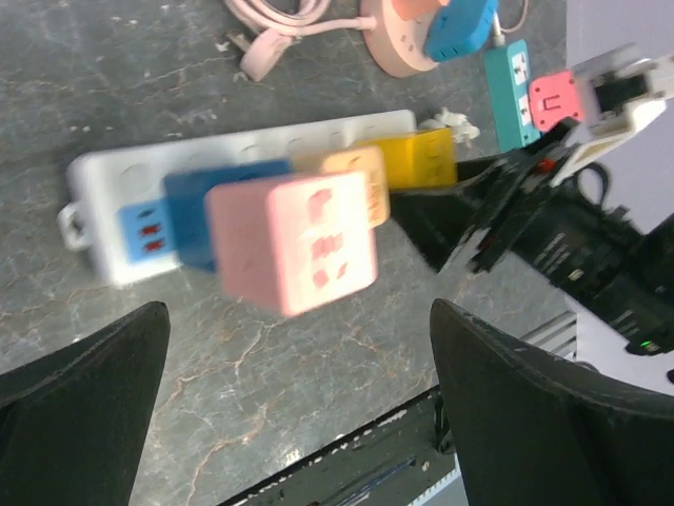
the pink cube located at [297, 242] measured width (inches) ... 3.0
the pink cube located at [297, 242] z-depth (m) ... 0.196
